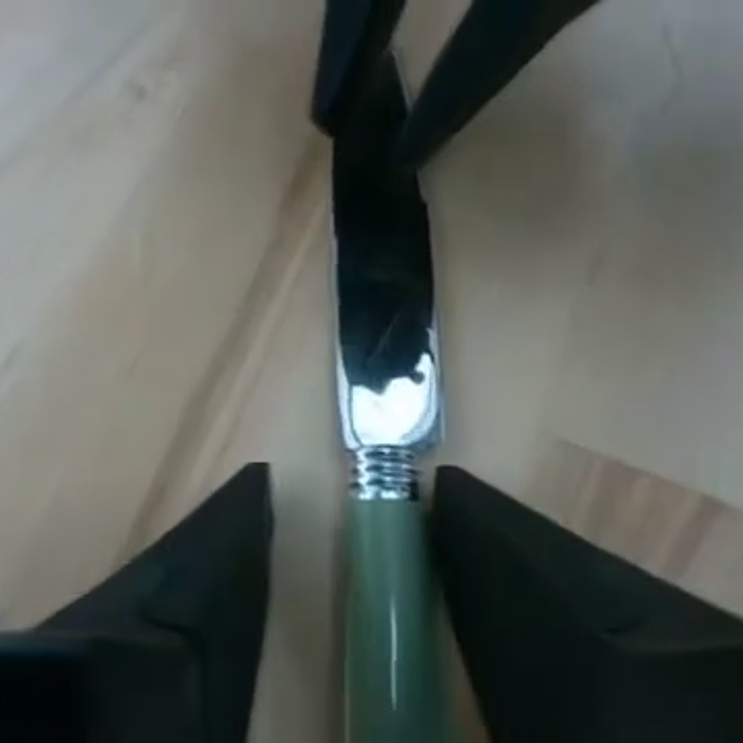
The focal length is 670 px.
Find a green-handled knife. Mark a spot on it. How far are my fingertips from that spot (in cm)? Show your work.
Where the fingertips would meet: pixel (354, 495), depth: about 11.0 cm
Green-handled knife: pixel (391, 399), depth: about 9.1 cm
Ahead = object depth - fingertip depth = 9.1 - 11.0 = -1.9 cm
Right of the fingertips: about 0.3 cm
Down from the fingertips: about -1.6 cm
Total distance = sqrt(ahead^2 + right^2 + down^2) = sqrt((-1.9)^2 + 0.3^2 + (-1.6)^2) = 2.5 cm
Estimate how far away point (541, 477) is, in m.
0.09
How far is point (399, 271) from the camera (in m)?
0.10
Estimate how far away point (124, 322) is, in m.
0.10
